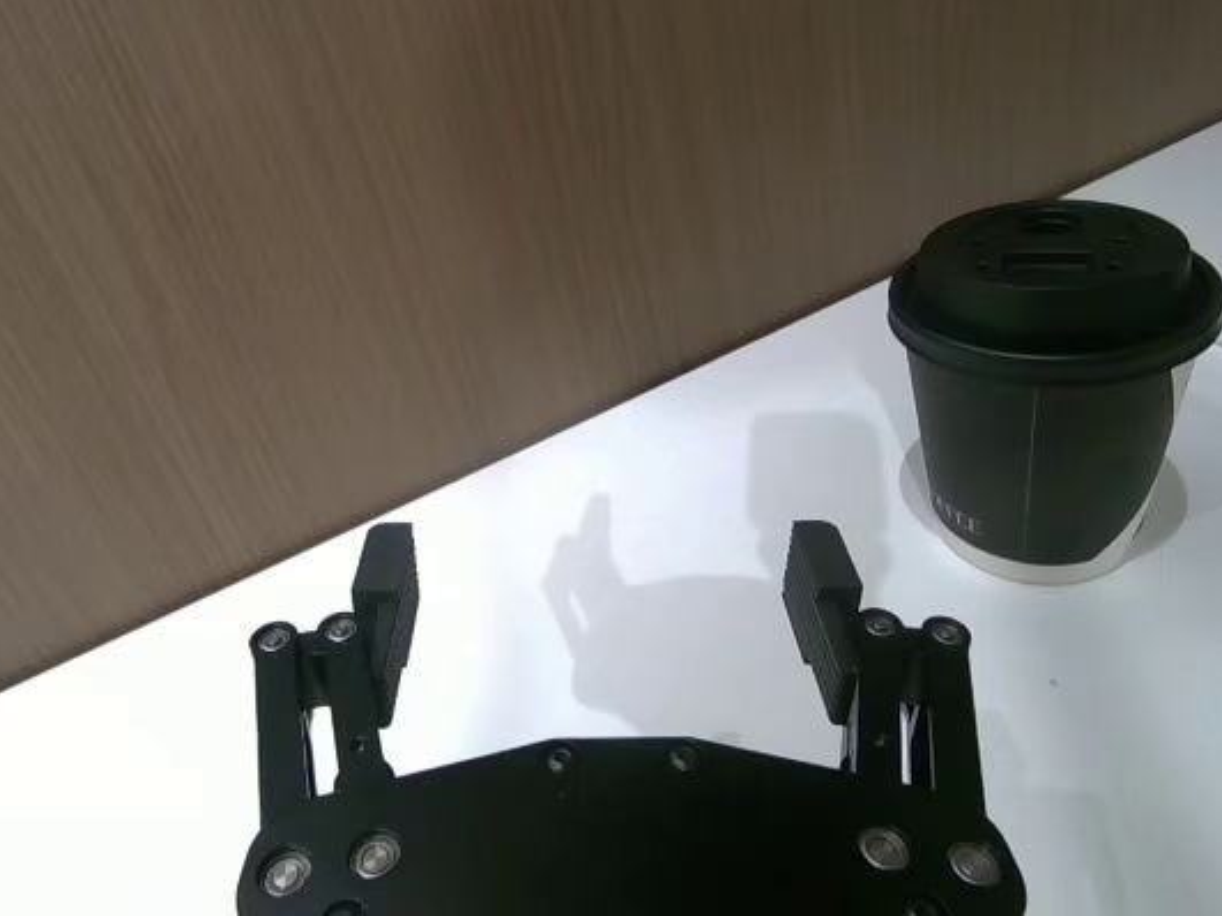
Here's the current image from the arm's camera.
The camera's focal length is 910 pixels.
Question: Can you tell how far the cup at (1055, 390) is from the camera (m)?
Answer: 0.242

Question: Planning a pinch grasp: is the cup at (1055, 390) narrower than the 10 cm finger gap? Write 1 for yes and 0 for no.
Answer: 1

